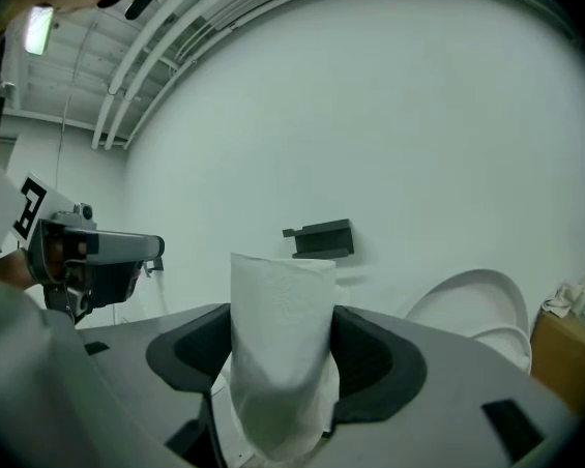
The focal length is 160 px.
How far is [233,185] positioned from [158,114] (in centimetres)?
141.5

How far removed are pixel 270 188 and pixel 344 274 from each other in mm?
371

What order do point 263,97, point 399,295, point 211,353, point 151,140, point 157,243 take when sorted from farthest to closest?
point 151,140 > point 263,97 > point 399,295 > point 157,243 > point 211,353

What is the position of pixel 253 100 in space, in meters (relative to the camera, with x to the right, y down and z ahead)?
(-0.164, -0.585, 0.551)

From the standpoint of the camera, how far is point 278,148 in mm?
516

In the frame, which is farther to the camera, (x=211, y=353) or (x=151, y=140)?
(x=151, y=140)

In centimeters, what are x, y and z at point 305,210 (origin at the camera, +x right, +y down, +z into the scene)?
(4.3, -7.3, 48.9)

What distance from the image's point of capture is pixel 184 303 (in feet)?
2.601

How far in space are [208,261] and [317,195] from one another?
0.569 m

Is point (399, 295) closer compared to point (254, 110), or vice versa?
point (399, 295)

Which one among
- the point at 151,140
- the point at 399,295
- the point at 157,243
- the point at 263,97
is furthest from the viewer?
the point at 151,140

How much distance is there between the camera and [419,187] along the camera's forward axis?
0.364m

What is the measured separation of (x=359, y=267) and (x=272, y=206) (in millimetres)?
340

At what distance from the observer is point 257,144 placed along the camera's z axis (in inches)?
21.56

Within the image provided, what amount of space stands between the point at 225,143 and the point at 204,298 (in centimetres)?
76.9

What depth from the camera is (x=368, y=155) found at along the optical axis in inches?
16.22

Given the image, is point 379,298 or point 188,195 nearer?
point 379,298

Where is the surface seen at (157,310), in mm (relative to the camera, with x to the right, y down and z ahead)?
(-1024, 595, 898)

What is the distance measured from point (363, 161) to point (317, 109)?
25.2 cm

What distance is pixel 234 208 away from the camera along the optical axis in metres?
0.597

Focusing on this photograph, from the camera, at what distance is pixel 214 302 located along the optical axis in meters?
0.674

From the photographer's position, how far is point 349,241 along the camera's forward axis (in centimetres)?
43.1

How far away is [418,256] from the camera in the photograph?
0.373 metres
